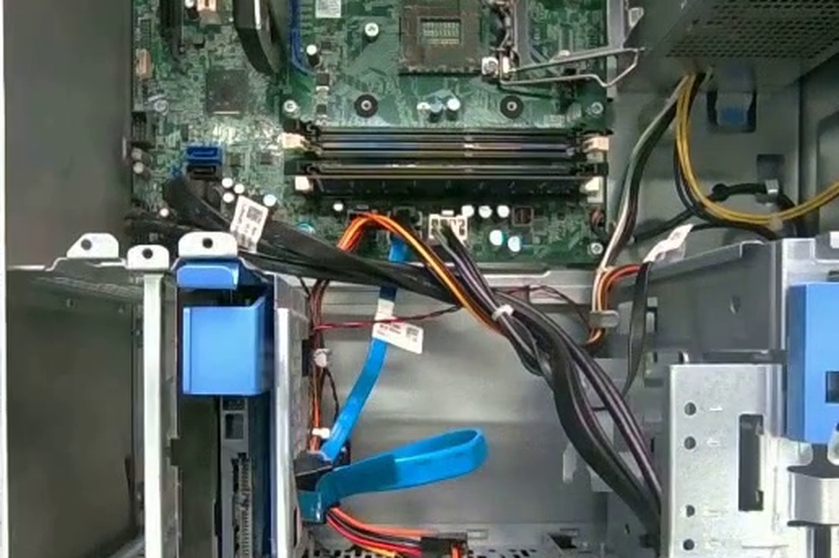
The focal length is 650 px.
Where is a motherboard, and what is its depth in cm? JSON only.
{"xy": [440, 57], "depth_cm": 32.7}
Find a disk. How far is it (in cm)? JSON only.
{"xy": [234, 511], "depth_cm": 19.7}
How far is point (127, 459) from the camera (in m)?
0.330
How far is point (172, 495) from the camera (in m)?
0.200
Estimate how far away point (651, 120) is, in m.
0.339
